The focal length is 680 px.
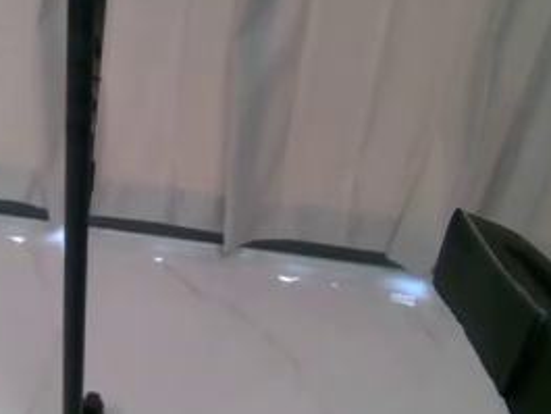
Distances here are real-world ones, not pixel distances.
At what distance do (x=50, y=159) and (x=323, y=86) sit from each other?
0.60 meters

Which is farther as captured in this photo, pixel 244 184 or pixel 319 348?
pixel 244 184

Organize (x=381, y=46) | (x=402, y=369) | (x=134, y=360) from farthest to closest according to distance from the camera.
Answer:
(x=381, y=46), (x=402, y=369), (x=134, y=360)

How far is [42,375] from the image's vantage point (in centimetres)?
107.1

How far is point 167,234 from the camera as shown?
1544mm

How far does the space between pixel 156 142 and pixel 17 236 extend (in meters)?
0.37

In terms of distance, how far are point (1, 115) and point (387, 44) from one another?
32.52 inches

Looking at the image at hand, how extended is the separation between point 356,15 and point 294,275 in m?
0.55

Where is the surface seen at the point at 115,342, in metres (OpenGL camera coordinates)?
(-0.289, -0.246, -1.192)

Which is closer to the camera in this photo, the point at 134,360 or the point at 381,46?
the point at 134,360

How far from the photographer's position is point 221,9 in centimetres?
138.3

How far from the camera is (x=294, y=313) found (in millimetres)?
1390

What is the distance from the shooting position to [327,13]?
1411 mm

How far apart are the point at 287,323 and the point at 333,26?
0.60 meters

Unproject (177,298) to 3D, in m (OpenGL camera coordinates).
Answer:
(-0.198, -0.185, -1.354)

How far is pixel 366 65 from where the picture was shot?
146.4cm

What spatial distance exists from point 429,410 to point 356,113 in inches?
24.74

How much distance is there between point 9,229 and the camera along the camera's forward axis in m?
1.44

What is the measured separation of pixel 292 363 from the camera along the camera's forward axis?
1.25 m

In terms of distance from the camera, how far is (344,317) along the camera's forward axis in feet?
4.65

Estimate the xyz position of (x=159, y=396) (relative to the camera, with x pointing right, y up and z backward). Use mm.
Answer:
(-191, -314, -1092)

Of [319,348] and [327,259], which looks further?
[327,259]

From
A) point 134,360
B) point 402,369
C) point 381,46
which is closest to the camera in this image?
point 134,360
